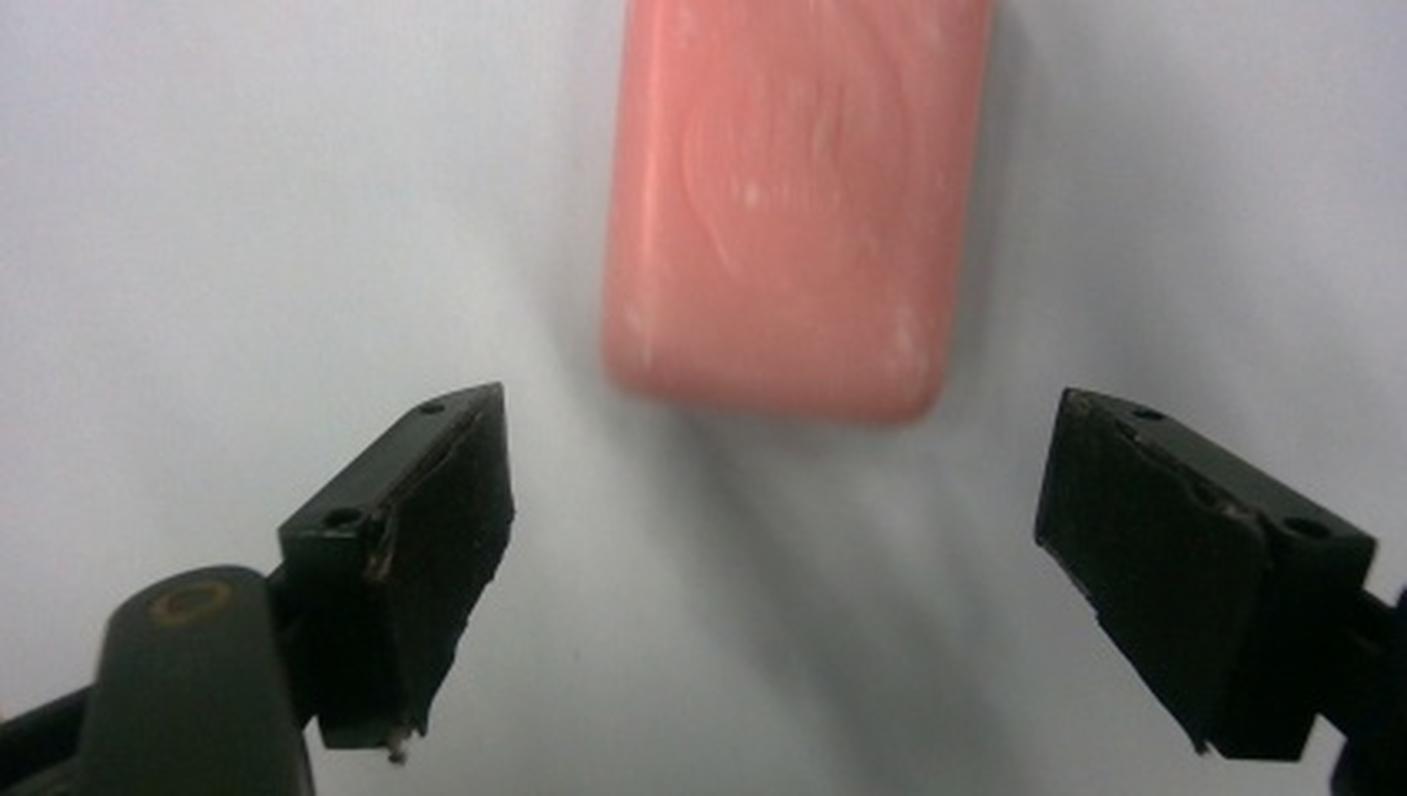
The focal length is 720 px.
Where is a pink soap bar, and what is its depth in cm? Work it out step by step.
Position in the image: (798, 131)
Opposite edges: (615, 180), (962, 215)
Apparent span = sqrt((962 - 615)^2 + (215 - 180)^2) = 349 px
Physical span: about 5.2 cm
Depth = focal length * physical span / apparent span = 720 * 5.2 / 349 = 10.7 cm
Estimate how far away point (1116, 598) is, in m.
0.083
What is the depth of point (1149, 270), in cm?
13.2
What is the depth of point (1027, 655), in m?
0.142
